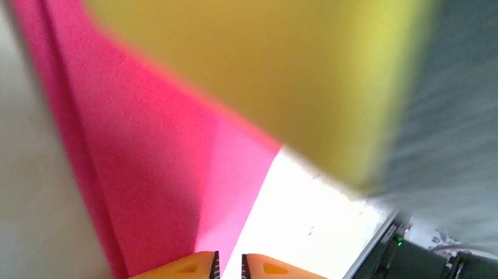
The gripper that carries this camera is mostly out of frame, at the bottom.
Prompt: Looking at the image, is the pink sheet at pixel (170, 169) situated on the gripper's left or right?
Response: left

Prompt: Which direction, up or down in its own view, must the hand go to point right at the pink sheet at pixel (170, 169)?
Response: up

